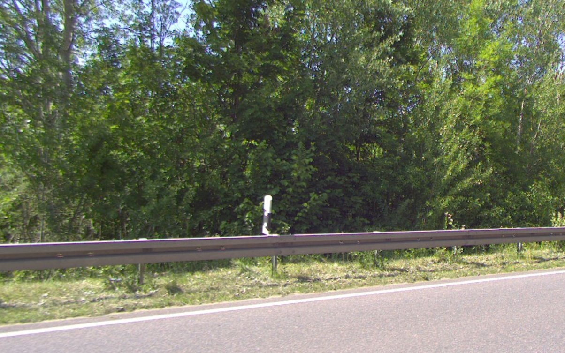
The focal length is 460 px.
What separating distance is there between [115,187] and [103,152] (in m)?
0.78

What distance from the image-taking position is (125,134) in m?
10.4

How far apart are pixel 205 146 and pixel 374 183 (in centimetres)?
460

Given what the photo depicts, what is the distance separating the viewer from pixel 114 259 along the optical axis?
6143mm

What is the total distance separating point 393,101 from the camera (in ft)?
43.2

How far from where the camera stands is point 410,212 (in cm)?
1255

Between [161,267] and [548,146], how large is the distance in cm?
1324

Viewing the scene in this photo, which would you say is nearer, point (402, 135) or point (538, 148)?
point (402, 135)

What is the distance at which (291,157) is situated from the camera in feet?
35.9

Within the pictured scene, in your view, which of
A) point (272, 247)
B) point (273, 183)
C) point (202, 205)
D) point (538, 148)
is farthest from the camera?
point (538, 148)

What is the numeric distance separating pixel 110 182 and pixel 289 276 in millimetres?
4602

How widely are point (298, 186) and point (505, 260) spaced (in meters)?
4.67

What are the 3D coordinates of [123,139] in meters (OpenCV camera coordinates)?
(-3.24, -0.73, 10.11)

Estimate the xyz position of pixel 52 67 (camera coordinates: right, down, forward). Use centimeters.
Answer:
(-446, -205, 980)

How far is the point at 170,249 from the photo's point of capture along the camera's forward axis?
21.1 feet

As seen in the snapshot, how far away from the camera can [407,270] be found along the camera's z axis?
25.4 feet

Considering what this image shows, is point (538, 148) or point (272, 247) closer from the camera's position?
point (272, 247)

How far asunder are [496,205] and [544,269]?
4883 mm

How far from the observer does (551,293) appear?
636cm

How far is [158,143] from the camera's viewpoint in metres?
10.1

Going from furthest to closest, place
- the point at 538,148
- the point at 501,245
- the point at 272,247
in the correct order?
the point at 538,148 → the point at 501,245 → the point at 272,247

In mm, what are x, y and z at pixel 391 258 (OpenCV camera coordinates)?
(2166, 1559, 8935)

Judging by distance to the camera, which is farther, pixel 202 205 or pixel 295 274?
pixel 202 205
